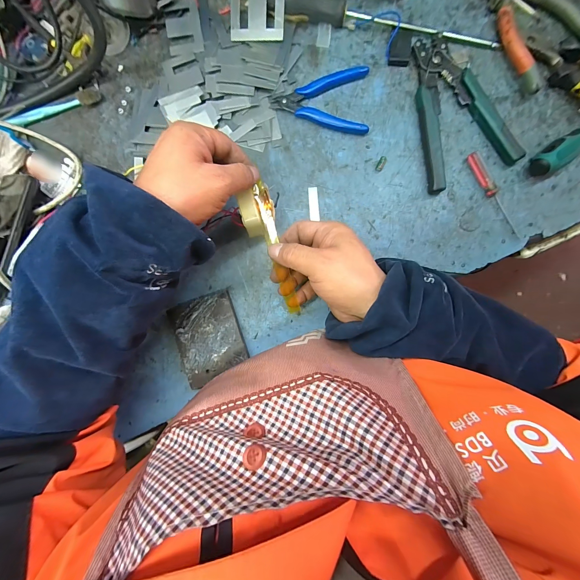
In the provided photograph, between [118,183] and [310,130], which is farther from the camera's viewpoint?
[310,130]

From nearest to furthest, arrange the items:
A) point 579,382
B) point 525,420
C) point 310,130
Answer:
point 525,420 → point 579,382 → point 310,130

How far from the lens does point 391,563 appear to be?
0.134 metres

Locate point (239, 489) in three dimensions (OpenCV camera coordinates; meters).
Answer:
(-0.030, 0.118, 0.158)

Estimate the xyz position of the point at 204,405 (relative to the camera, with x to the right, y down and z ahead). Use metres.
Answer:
(-0.075, 0.102, 0.235)

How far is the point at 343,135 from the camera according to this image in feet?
1.113

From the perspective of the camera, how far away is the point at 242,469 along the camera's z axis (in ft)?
0.567

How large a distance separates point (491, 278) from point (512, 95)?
1064 millimetres

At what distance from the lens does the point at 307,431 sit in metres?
0.195

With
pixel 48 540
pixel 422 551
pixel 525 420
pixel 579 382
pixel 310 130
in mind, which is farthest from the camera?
pixel 310 130

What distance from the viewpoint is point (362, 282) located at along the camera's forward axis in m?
0.234

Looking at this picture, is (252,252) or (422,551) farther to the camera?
(252,252)

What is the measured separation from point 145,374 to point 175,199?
9.97 inches

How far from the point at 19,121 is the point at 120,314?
361mm

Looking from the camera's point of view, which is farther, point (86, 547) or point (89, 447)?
point (89, 447)

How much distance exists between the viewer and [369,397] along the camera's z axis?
20.0cm

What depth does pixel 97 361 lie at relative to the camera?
0.212 meters

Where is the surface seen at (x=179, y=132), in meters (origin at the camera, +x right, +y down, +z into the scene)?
(-0.090, -0.127, 0.215)

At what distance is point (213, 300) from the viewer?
0.334 metres

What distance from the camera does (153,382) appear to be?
1.141ft

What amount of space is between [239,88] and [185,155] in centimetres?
19.6

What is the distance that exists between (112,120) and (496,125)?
0.487 metres

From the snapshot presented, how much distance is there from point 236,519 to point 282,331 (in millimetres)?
207
